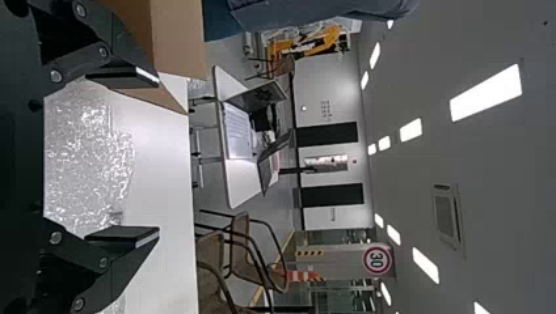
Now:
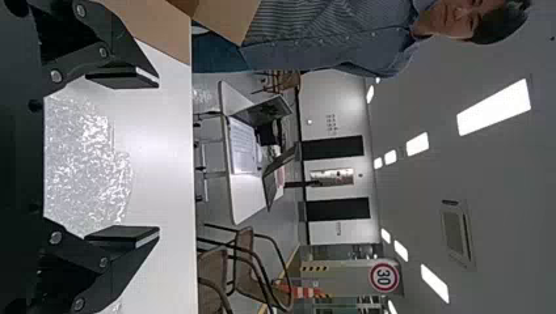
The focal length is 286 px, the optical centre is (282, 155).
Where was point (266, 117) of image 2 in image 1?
[261, 102]
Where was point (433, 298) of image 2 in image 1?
[423, 279]
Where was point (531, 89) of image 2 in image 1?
[523, 74]
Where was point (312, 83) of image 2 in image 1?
[307, 69]
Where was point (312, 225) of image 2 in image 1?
[307, 211]
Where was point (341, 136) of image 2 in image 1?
[335, 123]
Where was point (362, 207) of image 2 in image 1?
[356, 193]
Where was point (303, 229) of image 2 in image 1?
[298, 215]
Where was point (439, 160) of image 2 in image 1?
[433, 146]
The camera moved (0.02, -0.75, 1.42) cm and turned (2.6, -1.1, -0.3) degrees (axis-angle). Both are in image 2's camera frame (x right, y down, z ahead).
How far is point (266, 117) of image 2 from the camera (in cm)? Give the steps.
In image 1: (261, 102)
Lens distortion: small
Without the rotation = (261, 102) rotated by (-2.6, 1.1, 0.3) degrees = (267, 115)
Parallax in y = 115 - 117 = -2 px, too small to triangulate
Depth ≈ 136.7 cm
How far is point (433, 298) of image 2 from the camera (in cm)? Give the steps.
In image 1: (423, 279)
Lens distortion: small
Without the rotation = (423, 279) rotated by (-2.6, 1.1, 0.3) degrees = (432, 297)
Parallax in x = 432 - 433 = -1 px, too small to triangulate
Depth ≈ 473.6 cm
